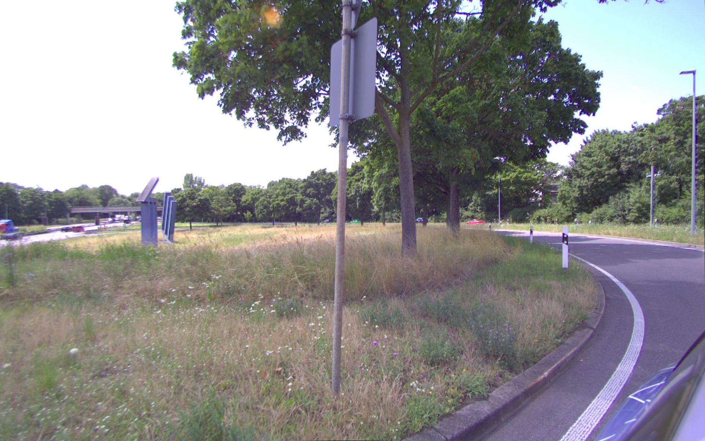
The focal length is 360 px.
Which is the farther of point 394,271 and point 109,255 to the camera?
point 109,255

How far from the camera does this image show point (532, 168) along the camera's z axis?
201ft

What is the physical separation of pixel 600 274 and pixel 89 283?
11.7 m

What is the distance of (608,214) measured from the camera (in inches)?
1764

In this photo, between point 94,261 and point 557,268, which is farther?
point 557,268

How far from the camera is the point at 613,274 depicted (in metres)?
9.74

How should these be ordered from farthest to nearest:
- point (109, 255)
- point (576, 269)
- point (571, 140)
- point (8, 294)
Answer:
point (571, 140)
point (576, 269)
point (109, 255)
point (8, 294)

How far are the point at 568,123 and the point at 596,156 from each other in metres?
35.3

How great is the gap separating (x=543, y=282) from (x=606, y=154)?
48.6 metres

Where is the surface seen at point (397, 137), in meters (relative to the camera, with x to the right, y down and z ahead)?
(1.27, -1.94, 9.36)

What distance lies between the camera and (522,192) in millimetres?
63800

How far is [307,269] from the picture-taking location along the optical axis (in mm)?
6592

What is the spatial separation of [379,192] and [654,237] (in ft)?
57.0

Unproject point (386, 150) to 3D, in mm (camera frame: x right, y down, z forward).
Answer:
(1494, -2452, 14042)

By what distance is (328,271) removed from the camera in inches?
256

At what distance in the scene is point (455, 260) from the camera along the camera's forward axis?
29.0 feet

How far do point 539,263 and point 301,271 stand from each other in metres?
7.95

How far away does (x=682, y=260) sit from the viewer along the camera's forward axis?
12107 mm

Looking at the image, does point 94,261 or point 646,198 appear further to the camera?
point 646,198

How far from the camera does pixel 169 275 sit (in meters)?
6.16

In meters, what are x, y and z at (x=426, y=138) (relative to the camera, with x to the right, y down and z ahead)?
(2.44, -2.31, 11.29)

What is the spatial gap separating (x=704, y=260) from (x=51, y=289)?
1716 centimetres

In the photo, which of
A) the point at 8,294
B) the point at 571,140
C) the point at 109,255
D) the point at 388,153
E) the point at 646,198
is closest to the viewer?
the point at 8,294
